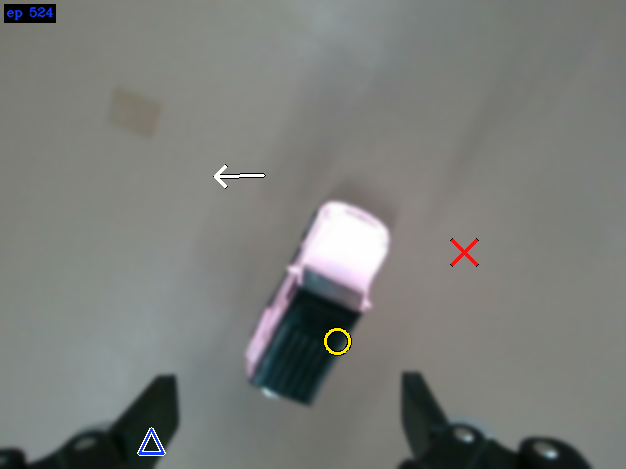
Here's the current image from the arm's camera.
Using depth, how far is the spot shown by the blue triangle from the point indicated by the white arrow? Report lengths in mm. 163 millimeters.
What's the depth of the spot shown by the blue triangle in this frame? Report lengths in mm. 126 millimeters.
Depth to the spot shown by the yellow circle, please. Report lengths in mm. 230 millimeters.
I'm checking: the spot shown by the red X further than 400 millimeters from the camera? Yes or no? No.
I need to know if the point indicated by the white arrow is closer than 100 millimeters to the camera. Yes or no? No.
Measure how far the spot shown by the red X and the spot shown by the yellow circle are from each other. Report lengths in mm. 113 millimeters.
